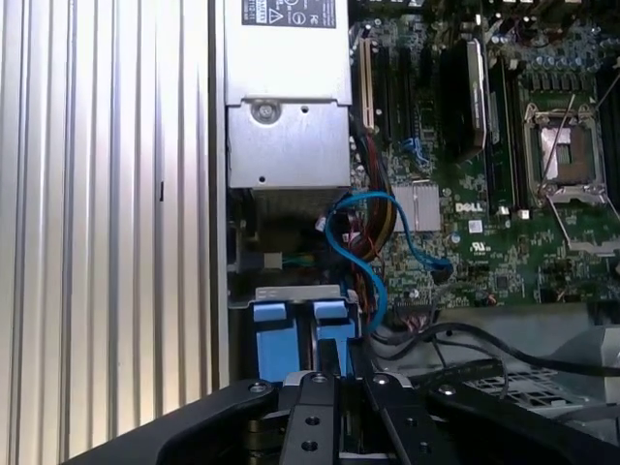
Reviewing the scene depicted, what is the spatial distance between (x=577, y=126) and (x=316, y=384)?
1.316 ft

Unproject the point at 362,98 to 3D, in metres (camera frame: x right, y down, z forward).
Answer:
(0.048, -0.124, 0.341)

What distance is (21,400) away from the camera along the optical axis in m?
0.315

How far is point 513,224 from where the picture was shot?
359 mm

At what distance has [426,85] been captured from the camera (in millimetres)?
357

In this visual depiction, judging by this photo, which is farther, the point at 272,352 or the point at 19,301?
the point at 19,301

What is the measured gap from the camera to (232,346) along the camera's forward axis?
0.629 ft

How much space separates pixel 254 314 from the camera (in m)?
0.191

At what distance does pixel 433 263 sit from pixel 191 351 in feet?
0.750

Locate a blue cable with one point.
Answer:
(369, 196)

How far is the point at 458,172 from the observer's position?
1.166 ft

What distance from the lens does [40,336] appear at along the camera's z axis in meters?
0.321

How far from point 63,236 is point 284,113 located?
0.250 meters

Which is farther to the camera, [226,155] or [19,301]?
[19,301]

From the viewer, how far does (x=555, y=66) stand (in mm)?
371

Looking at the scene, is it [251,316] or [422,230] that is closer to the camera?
[251,316]

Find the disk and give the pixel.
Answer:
(278, 351)

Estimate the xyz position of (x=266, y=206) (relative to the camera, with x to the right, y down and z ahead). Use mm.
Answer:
(-27, -19, 243)

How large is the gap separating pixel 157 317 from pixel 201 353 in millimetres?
50
